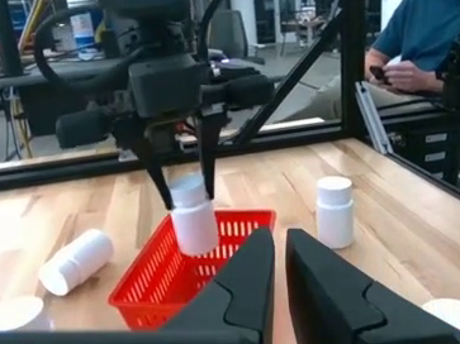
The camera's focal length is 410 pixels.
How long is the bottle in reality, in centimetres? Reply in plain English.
Taking its longest dimension, the bottle measures about 7 centimetres.
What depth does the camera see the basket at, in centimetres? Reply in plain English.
The estimated depth of the basket from the camera is 42 centimetres.
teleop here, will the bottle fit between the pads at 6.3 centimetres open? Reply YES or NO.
YES
